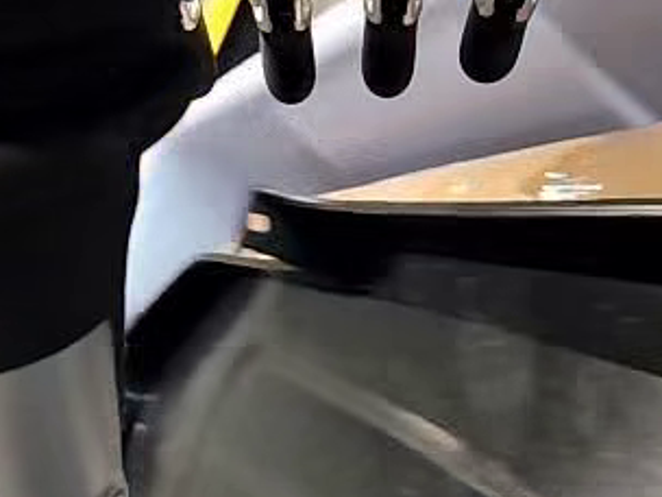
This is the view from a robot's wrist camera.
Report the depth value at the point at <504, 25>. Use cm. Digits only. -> 13.8
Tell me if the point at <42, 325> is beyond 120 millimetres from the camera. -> No.
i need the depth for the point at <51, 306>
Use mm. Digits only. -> 64
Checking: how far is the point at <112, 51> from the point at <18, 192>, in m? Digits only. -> 0.014
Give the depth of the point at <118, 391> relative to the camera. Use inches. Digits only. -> 3.1
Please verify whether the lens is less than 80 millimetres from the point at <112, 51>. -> Yes.
